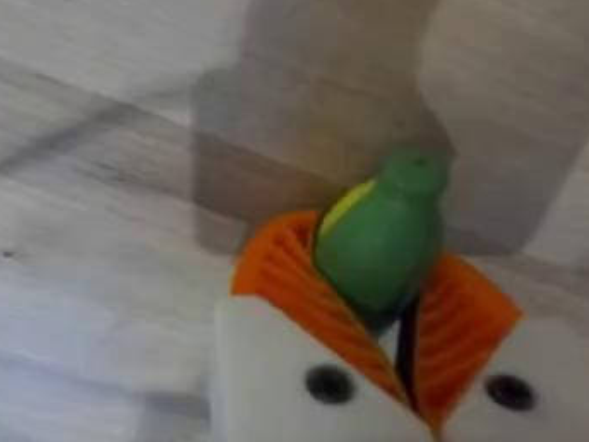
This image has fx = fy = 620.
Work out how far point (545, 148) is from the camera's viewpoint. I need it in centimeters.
18.6 centimeters
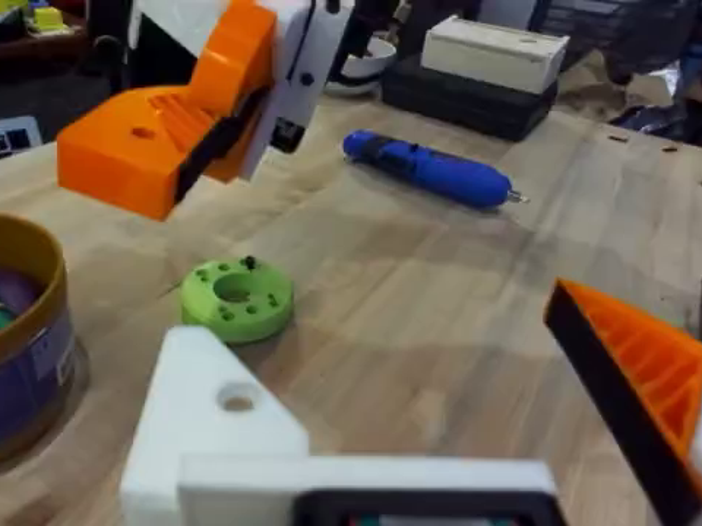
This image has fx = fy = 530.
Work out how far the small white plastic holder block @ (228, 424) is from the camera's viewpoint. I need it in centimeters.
12.5 centimeters
